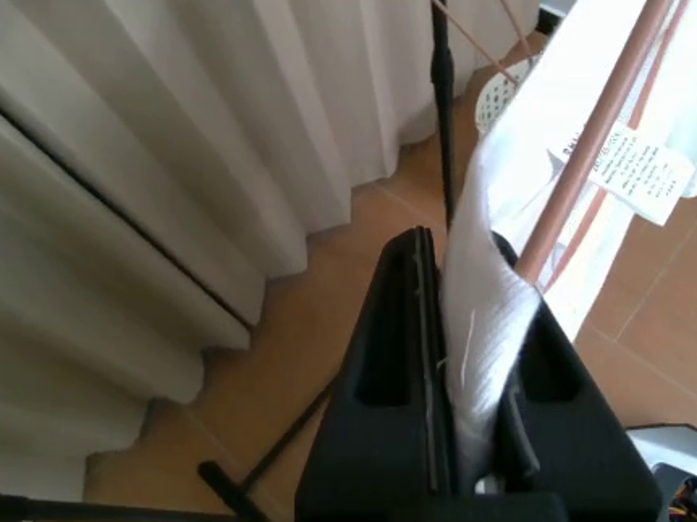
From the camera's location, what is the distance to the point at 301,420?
133.8 cm

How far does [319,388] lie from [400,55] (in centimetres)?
86.2

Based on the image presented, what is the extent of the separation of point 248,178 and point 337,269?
18.83 inches

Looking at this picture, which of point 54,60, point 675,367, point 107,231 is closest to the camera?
point 54,60

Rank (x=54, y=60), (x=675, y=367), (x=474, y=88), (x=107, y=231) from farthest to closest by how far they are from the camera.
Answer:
1. (x=474, y=88)
2. (x=675, y=367)
3. (x=107, y=231)
4. (x=54, y=60)

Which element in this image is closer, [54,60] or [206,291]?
[54,60]

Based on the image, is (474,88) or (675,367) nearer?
(675,367)

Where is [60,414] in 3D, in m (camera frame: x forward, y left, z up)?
(1.117, 0.577, -0.311)

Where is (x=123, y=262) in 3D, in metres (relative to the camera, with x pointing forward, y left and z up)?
(1.005, 0.407, -0.003)

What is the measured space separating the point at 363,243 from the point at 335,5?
68.3cm

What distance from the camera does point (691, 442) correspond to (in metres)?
0.91

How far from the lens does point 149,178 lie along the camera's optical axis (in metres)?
0.94

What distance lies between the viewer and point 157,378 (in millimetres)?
1249

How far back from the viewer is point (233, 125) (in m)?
1.02

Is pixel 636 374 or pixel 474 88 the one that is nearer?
pixel 636 374

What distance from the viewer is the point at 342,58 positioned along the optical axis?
1139mm

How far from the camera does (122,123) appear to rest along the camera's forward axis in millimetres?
855

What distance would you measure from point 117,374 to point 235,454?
0.36 metres

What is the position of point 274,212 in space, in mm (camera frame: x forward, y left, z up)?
(1275, 173, 116)

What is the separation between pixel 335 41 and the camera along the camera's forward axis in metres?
1.10

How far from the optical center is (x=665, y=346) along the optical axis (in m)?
1.23

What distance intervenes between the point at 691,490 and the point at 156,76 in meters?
1.17

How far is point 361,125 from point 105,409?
90.6cm
